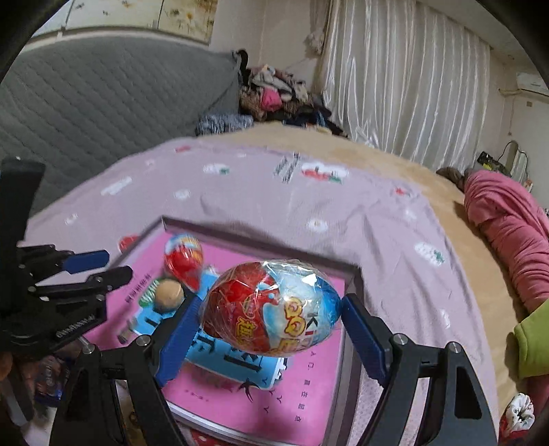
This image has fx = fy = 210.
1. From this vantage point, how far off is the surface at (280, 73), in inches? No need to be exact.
58 in.
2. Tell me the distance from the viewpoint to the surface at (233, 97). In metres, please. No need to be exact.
1.26 m.
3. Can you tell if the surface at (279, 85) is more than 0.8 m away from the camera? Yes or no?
Yes.
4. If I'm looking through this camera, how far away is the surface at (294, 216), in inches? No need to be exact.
15 in.
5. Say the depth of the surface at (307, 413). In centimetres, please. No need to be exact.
14 cm.
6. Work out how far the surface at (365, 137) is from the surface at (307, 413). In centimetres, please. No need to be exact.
237 cm.
